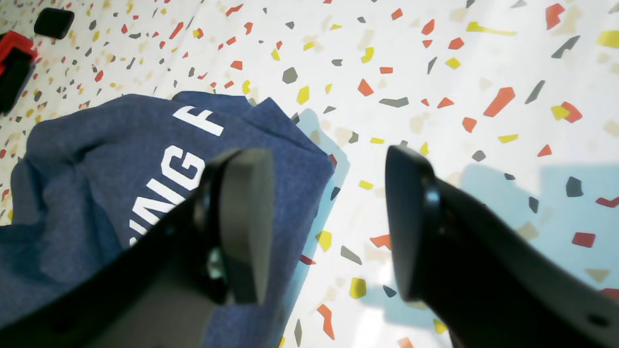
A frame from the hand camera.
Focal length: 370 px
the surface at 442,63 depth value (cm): 23.7
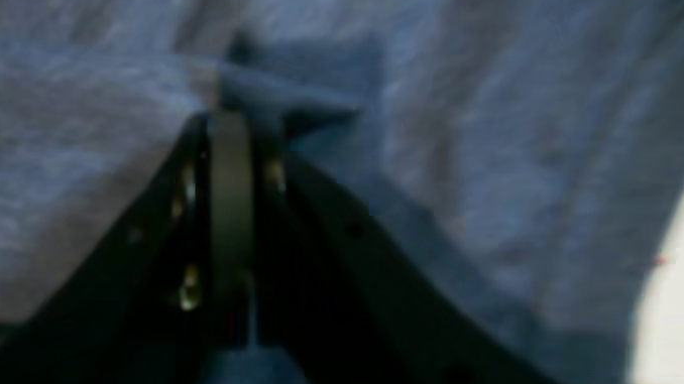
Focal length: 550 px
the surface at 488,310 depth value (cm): 14.3
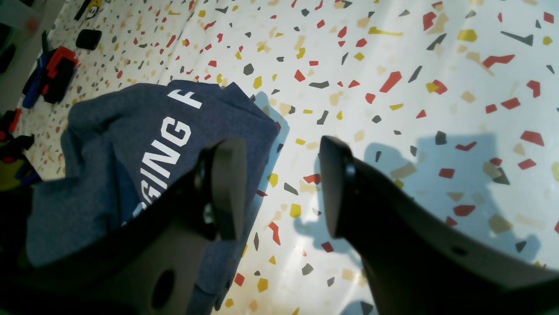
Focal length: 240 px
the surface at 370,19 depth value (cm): 23.1
